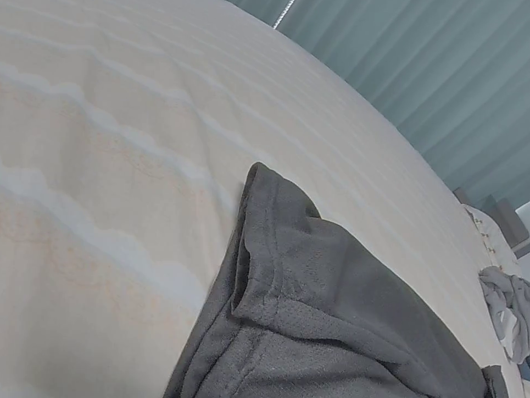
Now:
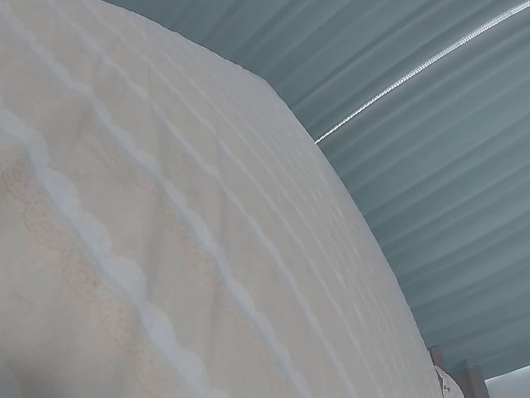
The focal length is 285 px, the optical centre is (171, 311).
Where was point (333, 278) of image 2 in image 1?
[322, 110]
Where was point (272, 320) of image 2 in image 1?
[279, 122]
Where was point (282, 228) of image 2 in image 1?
[264, 78]
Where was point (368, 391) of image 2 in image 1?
[384, 184]
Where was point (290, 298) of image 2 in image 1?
[288, 114]
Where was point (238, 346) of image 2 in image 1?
[261, 131]
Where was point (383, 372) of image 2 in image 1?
[396, 179]
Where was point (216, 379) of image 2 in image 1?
[255, 143]
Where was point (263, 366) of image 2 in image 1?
[284, 143]
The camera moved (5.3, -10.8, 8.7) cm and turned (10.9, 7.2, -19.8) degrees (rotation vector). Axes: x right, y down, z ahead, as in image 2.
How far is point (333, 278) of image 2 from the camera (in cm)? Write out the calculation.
Match in image 1: (322, 110)
Lens distortion: too large to triangulate
Depth ≈ 35.3 cm
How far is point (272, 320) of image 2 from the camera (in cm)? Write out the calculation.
Match in image 1: (279, 122)
Lens distortion: too large to triangulate
Depth ≈ 21.2 cm
